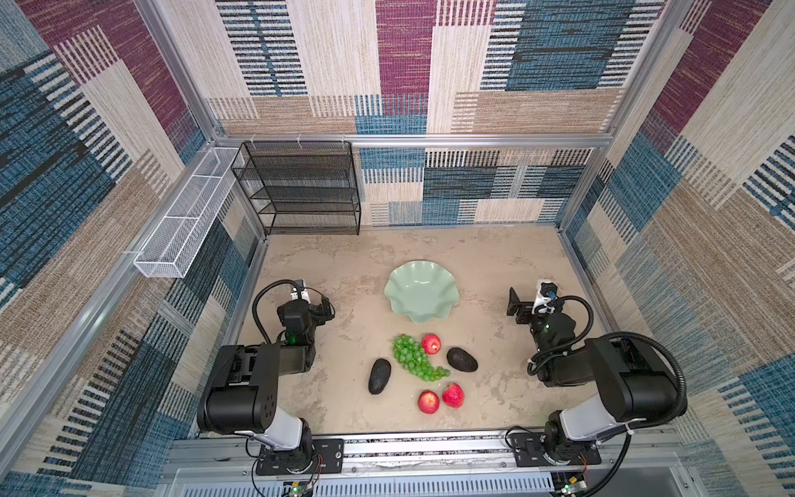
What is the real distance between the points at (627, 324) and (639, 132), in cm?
54.9
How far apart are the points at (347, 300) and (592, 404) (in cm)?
71.1
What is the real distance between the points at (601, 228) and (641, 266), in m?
0.208
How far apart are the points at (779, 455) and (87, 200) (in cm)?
133.2
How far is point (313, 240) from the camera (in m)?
1.210
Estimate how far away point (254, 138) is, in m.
0.935
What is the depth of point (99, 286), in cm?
58.9
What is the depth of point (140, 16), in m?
0.700
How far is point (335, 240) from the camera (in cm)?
120.2
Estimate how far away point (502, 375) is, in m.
0.872
